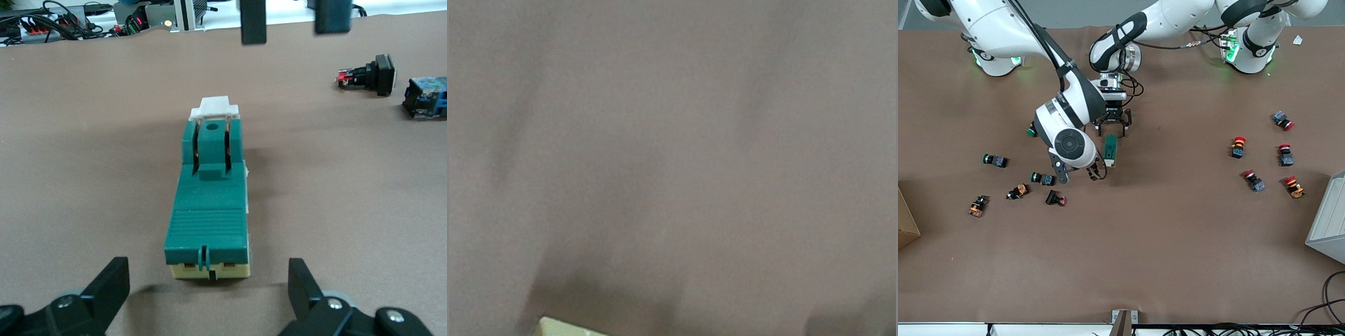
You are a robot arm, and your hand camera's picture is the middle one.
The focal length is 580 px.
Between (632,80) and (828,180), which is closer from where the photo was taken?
(632,80)

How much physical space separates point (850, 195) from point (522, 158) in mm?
148

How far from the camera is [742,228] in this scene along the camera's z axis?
0.255 m

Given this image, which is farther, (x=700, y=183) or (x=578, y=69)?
(x=700, y=183)

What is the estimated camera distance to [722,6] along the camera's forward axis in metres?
0.225

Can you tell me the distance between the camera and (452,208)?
0.697 feet

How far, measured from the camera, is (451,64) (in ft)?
0.652

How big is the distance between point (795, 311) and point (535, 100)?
156mm

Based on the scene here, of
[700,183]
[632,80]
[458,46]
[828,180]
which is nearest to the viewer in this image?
[458,46]

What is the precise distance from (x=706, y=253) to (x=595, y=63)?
96mm

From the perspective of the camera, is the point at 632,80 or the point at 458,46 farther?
the point at 632,80

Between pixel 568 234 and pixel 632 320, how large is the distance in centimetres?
5.0

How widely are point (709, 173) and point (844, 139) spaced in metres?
0.065

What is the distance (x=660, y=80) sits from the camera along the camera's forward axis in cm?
22.5

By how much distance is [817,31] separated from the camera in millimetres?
241

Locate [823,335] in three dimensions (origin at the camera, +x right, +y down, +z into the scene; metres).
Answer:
(0.072, 0.080, 0.285)

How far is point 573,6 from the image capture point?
0.207 metres

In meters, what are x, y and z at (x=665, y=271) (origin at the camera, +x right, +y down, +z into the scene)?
(-0.003, 0.044, 0.248)

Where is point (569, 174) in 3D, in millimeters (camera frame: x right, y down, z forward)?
(-40, 3, 223)

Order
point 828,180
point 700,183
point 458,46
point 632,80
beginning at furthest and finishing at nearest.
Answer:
1. point 828,180
2. point 700,183
3. point 632,80
4. point 458,46

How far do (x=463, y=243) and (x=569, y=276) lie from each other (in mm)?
45

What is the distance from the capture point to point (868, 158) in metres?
0.266

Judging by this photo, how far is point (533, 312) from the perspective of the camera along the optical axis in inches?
9.20
